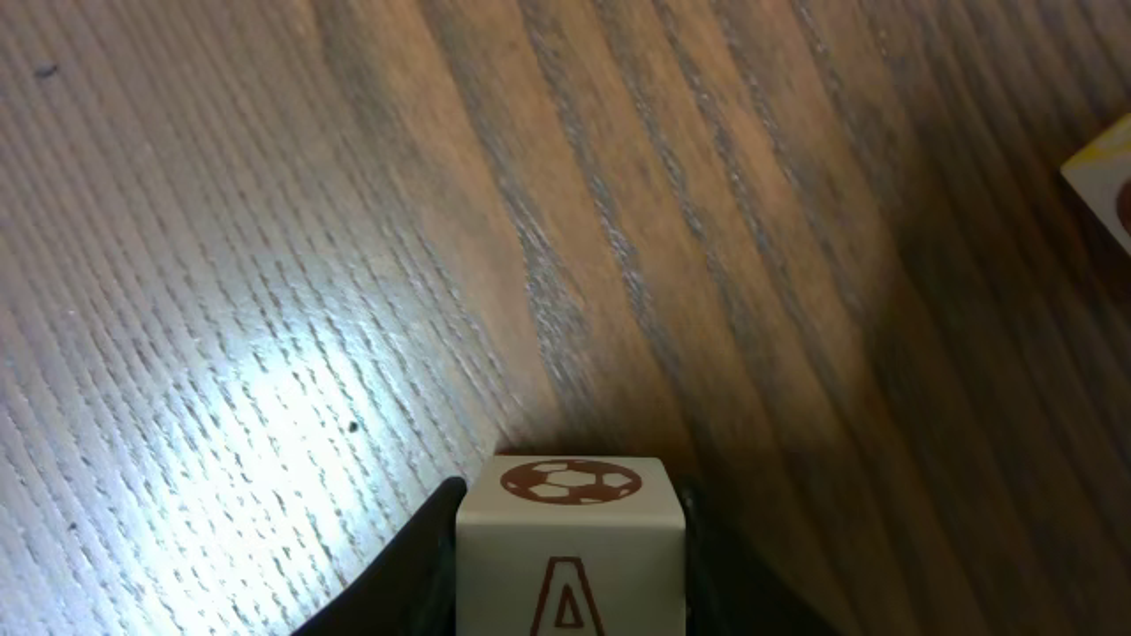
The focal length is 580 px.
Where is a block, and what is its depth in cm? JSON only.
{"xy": [571, 527], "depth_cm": 7.6}
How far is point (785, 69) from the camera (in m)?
0.10
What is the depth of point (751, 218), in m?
0.10
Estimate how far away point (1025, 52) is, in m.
0.10
